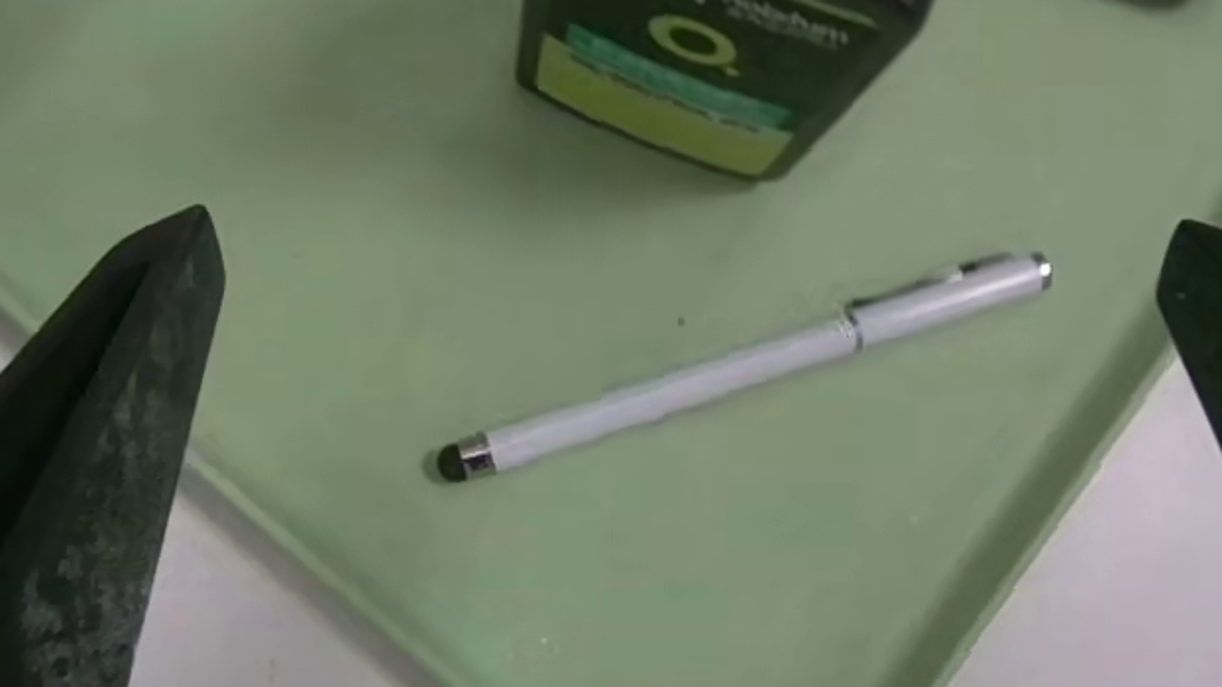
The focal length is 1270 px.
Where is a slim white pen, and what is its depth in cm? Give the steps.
Position in the image: (1006, 277)
Edges: (437, 466), (1048, 263)
Size in pixels = √((1048 − 437)² + (466 − 263)²) = 644 px
Real size ≈ 14.0 cm
Depth = focal length × real size / size in pixels = 1270 × 14.0 / 644 = 27.6 cm
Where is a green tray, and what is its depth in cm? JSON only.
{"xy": [177, 8], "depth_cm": 27.6}
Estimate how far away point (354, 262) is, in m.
0.269
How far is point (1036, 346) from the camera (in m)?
0.282
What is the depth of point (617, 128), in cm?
27.4
